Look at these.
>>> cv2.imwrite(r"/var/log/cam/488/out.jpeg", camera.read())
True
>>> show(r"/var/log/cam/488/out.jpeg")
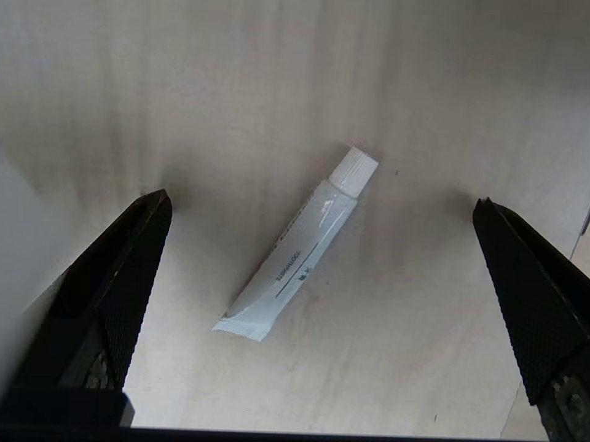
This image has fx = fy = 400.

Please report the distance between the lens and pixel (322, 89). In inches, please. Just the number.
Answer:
4.6
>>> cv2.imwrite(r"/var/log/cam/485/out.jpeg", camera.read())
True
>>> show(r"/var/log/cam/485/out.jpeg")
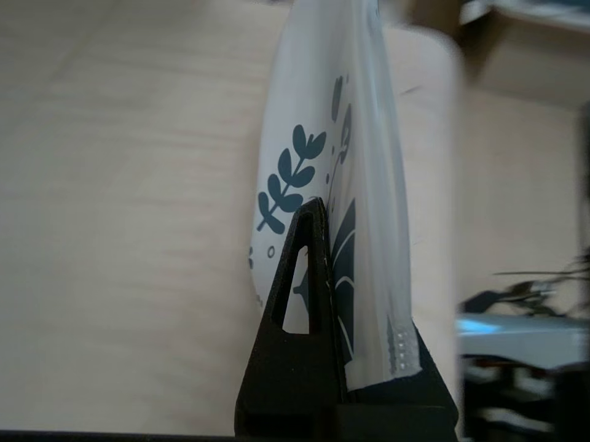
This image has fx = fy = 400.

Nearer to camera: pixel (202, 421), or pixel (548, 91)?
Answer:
pixel (202, 421)
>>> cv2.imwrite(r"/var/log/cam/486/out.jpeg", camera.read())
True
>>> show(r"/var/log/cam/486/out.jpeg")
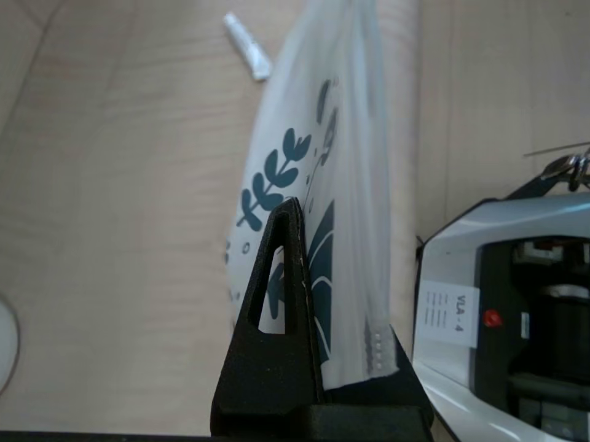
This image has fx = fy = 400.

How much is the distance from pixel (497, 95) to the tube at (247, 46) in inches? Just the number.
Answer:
40.7
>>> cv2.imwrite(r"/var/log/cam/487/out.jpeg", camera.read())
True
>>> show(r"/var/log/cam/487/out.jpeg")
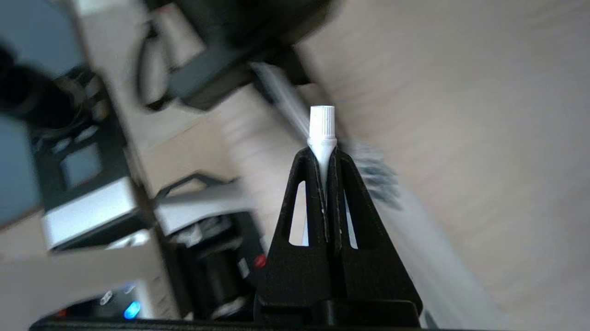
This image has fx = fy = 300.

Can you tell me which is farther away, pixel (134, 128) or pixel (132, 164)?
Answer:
pixel (134, 128)
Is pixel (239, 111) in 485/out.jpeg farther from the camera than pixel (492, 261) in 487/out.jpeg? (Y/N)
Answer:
Y
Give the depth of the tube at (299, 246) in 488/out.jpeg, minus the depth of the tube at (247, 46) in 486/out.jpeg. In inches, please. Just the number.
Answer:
-7.4
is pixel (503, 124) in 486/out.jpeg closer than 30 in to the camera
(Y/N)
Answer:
N
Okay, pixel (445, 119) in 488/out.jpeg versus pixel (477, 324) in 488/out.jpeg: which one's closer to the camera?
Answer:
pixel (445, 119) in 488/out.jpeg
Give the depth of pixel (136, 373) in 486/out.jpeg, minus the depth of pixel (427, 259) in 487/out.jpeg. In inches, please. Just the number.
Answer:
1.8
